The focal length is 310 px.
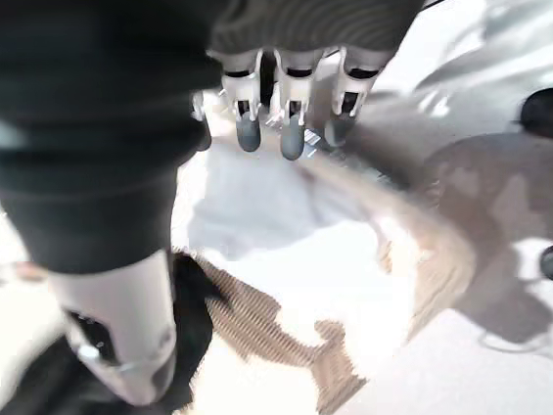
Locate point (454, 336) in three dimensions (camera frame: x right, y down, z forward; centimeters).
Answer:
(32.0, 23.4, 57.2)

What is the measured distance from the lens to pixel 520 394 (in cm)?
52.1

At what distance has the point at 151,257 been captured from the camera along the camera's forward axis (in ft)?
0.21

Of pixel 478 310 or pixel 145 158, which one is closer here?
pixel 145 158

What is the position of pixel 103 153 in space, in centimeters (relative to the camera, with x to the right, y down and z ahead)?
(-2.8, -0.9, 5.0)

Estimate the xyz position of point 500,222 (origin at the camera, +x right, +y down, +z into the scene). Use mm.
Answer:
(347, 25, 511)

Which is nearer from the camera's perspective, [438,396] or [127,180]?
[127,180]

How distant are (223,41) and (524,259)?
1.922 feet

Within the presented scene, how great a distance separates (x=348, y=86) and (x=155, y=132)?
0.11m

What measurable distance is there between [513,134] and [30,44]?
58.6 centimetres

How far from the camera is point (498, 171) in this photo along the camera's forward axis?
1.648ft

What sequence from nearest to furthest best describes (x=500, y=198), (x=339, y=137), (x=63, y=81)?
(x=63, y=81), (x=339, y=137), (x=500, y=198)

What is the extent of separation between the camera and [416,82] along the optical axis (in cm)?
55.0

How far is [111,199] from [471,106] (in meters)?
0.58

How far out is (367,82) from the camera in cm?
14.4

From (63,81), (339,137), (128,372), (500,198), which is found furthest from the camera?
(500,198)

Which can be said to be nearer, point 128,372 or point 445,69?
point 128,372

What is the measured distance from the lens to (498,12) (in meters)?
0.47

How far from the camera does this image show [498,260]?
519 mm

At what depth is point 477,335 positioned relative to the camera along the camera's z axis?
550 mm

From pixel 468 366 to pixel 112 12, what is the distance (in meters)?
0.71

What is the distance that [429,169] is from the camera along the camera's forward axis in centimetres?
56.2

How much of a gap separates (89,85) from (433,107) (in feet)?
1.93
